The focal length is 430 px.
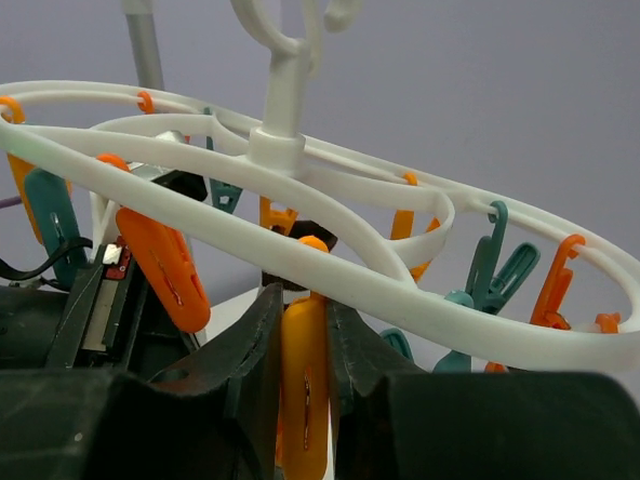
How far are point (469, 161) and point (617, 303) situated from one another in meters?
0.203

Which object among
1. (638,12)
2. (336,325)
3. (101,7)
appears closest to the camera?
(336,325)

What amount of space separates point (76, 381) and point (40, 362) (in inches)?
6.49

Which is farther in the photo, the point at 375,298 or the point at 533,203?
the point at 533,203

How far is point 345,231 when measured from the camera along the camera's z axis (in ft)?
0.470

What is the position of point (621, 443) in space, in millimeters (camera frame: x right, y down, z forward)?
(22, 15, 31)

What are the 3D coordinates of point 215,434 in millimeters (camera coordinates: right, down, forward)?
(-13, 24, 53)

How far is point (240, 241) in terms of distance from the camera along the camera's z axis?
0.119 metres

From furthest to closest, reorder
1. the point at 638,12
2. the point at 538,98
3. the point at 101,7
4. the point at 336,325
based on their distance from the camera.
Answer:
the point at 101,7 → the point at 538,98 → the point at 638,12 → the point at 336,325

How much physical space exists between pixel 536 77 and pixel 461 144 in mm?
106

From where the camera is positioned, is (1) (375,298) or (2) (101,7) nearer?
(1) (375,298)

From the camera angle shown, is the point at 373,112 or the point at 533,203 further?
the point at 373,112

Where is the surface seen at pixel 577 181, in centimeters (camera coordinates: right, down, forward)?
(23.9, -5.5, 39.2)

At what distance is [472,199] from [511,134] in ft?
0.844

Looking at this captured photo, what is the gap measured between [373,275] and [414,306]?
1.4cm

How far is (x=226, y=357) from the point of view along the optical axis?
0.086 metres

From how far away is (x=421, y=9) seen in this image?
46.3 centimetres

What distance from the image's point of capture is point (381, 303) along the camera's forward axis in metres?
0.116

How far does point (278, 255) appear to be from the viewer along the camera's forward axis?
117mm

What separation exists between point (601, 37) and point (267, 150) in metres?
0.331

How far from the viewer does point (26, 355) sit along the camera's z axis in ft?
0.551

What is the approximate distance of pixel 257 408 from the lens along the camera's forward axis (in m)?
0.077

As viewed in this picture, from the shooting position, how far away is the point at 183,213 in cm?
12.3
